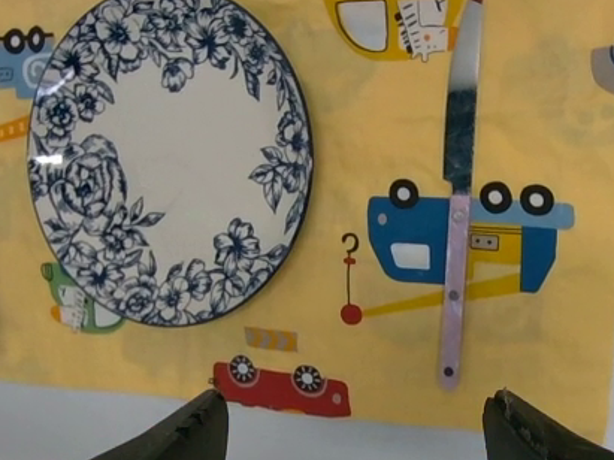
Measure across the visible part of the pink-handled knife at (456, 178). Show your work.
Real span ≈ 21.8 cm
Opposite edges: (444, 387), (468, 2)
Apparent span = √((468 − 444)² + (387 − 2)²) = 386 px
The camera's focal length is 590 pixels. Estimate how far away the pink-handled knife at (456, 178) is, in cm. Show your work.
Distance = focal length × real span / apparent span = 590 × 21.8 / 386 = 33.3 cm
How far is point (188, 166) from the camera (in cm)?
38.4
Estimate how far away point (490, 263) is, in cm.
33.5
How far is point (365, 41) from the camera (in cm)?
34.1
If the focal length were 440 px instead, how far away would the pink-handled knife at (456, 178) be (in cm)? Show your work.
Distance = focal length × real span / apparent span = 440 × 21.8 / 386 = 24.8 cm
